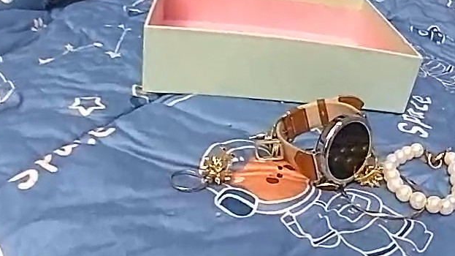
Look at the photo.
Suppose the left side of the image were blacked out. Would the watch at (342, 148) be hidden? no
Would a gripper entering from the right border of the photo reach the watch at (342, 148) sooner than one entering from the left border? yes
